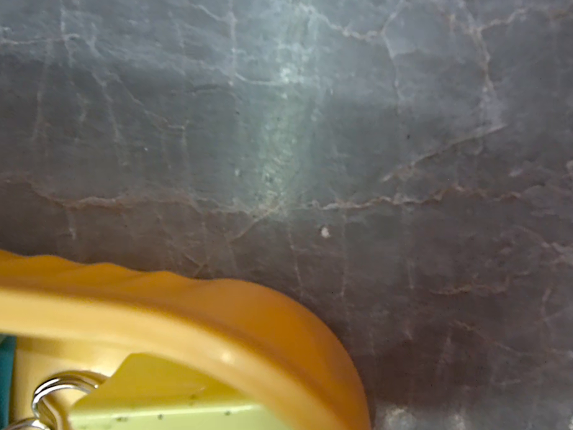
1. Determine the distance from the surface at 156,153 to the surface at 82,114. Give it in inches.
That's roughly 0.9 in.
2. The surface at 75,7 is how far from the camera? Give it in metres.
About 0.133 m.
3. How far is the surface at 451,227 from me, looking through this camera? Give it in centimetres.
11.4 cm from the camera.
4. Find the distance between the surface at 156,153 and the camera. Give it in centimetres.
The camera is 13.1 cm from the surface at 156,153.
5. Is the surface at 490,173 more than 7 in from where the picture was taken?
nope
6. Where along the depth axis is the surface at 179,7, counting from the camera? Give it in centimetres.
12.7 cm from the camera.
